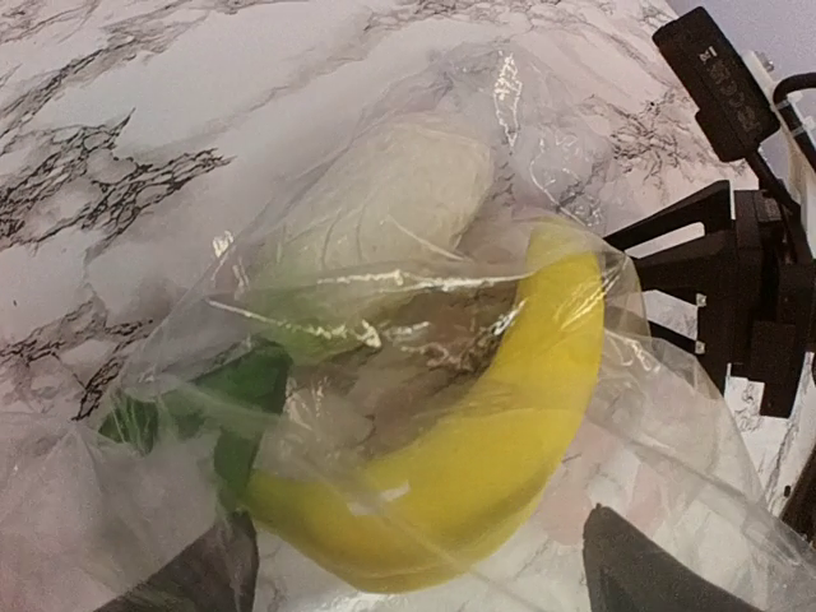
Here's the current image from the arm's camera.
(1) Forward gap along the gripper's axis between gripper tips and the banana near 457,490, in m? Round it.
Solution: 0.02
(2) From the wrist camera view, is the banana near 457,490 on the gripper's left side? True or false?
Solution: false
